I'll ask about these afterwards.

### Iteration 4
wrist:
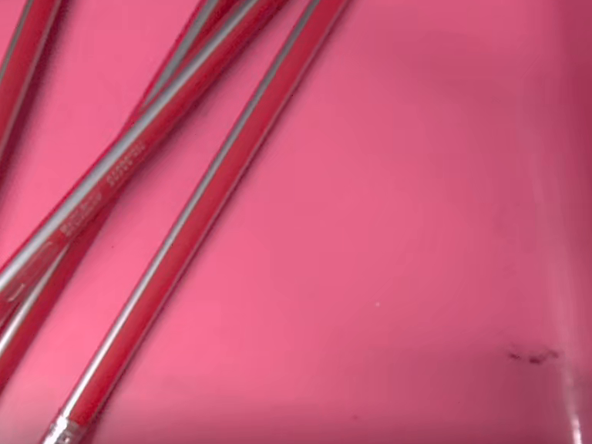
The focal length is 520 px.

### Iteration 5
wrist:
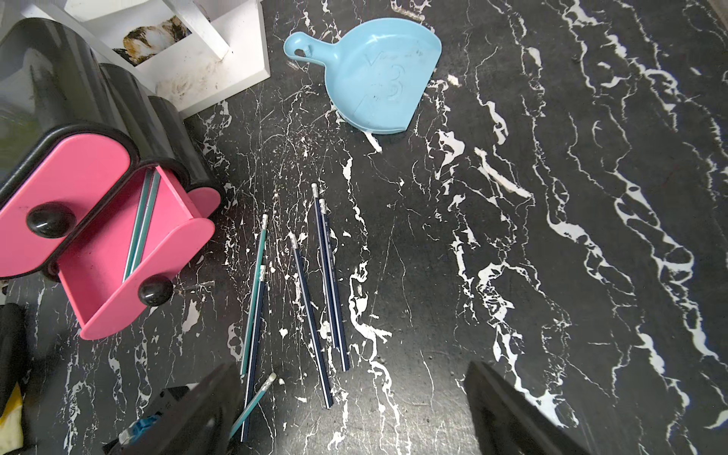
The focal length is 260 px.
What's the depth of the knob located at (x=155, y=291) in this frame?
26.6 cm
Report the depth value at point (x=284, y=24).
41.6 cm
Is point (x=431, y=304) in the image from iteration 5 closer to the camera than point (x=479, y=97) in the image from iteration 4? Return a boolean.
false
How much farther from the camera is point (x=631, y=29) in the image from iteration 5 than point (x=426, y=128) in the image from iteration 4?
14.1 cm
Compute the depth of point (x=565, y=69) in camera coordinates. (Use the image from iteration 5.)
27.2 cm
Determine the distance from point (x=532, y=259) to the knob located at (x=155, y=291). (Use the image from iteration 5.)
38.2 cm
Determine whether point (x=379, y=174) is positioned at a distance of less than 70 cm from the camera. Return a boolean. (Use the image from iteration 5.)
true
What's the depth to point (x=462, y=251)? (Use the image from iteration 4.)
11.4 cm
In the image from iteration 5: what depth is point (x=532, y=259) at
24.6 cm
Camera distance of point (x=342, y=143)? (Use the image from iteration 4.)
11.8 cm
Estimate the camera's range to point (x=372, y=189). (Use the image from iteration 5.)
31.1 cm
